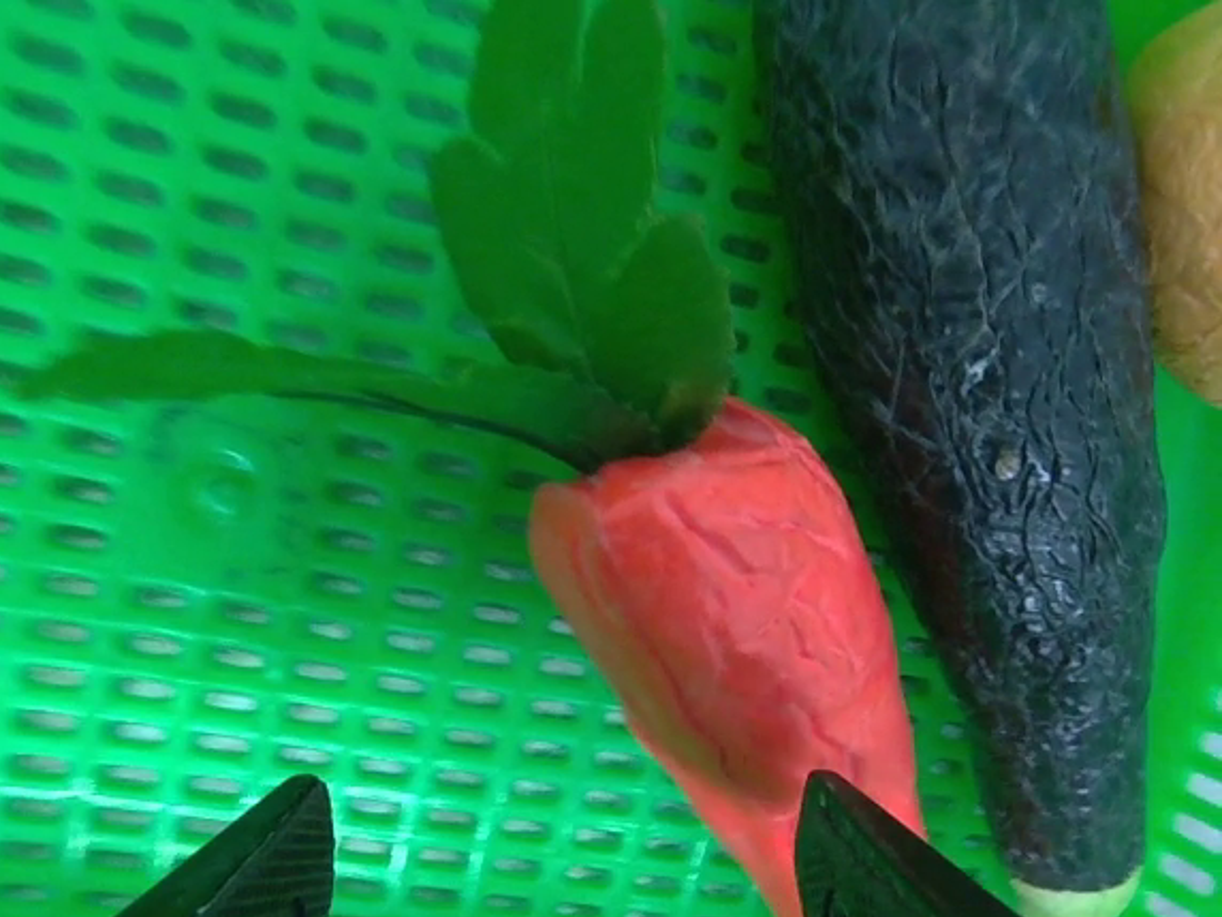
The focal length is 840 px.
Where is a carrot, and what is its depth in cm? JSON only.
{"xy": [706, 567], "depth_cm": 8.8}
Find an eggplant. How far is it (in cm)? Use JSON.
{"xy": [953, 161], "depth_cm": 8.9}
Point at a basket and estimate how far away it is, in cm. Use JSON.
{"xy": [137, 614], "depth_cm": 11.4}
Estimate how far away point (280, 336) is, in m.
0.112
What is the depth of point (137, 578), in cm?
11.3
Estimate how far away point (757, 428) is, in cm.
9.2
